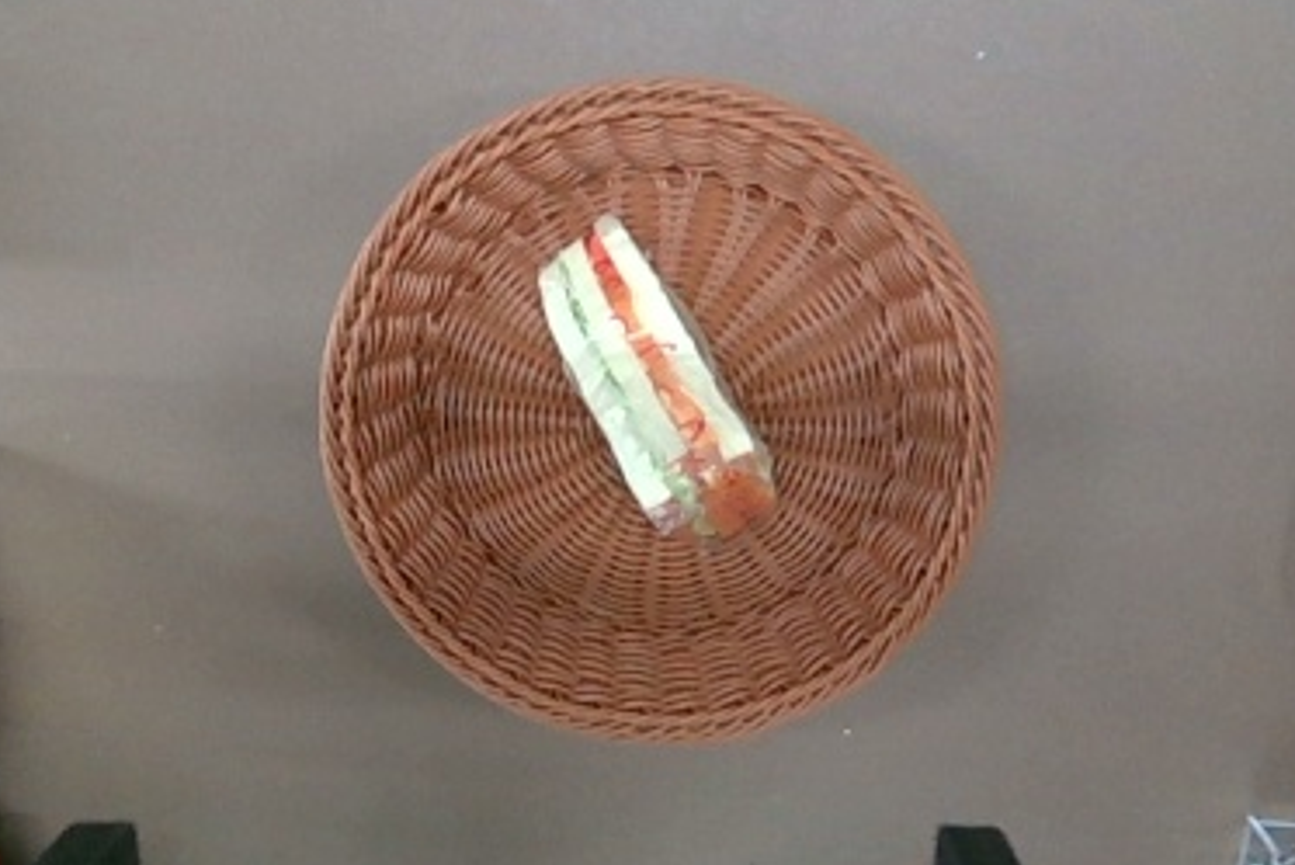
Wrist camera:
Operator: The wicker basket: how wide? No need to be exact.
Robot: I'd estimate 291 millimeters.
Operator: From where the camera stands, is the wicker basket or the sandwich closer?
Robot: The sandwich is nearer.
